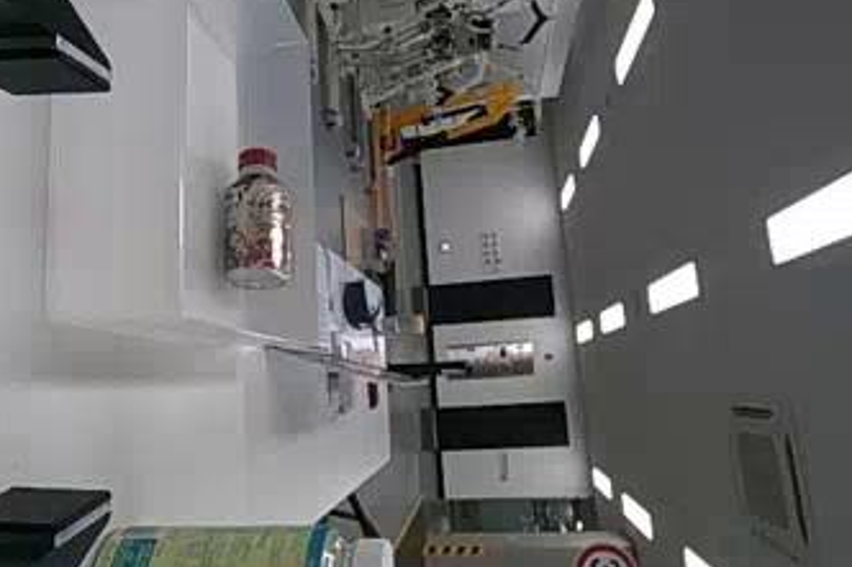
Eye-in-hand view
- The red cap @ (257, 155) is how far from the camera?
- 53.9 centimetres.
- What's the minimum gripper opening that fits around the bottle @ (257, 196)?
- 6.3 centimetres.
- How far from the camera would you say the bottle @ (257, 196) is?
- 51.7 centimetres.
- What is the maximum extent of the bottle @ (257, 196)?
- 13.4 centimetres.
